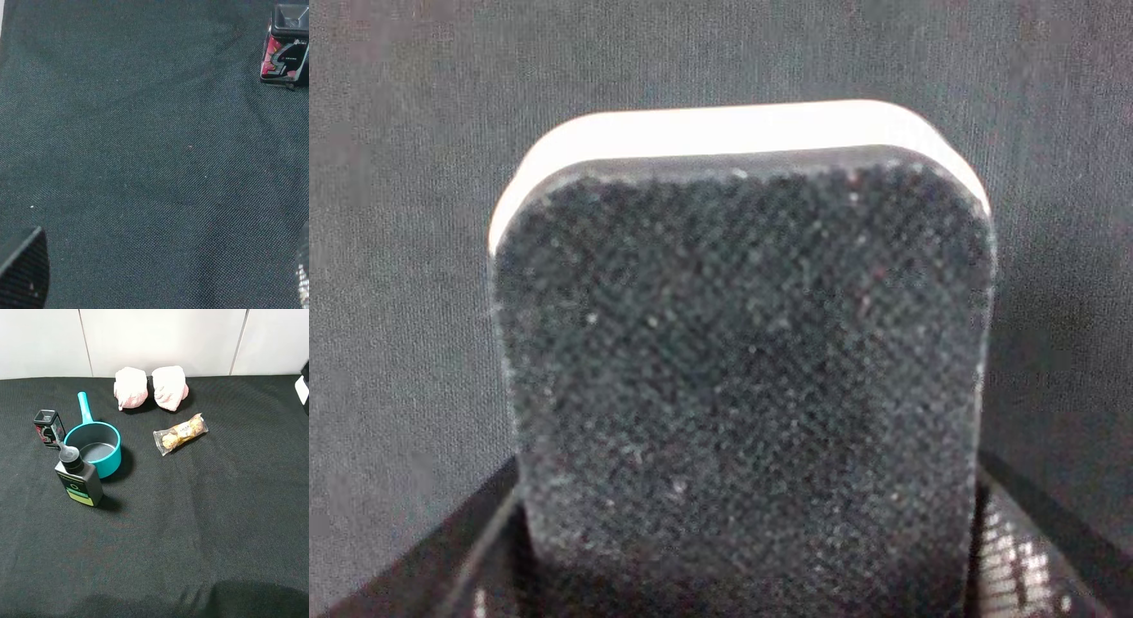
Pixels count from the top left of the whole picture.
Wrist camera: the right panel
### Could you work out the distance between the point at [1012, 231] and the point at [561, 26]? Use cm.
18.0 cm

### Depth-wise, which is further back, the point at [813, 39] or the point at [528, 549]?
The point at [813, 39]

### What's the length of the vector from the point at [979, 152] to the point at [950, 31]? Use cm.
4.4 cm

### Determine the distance from the point at [813, 39] to the point at [482, 354]. Use cm.
17.0 cm

### How far away from the viewer does the point at [979, 152] sit? Use cm.
28.6 cm

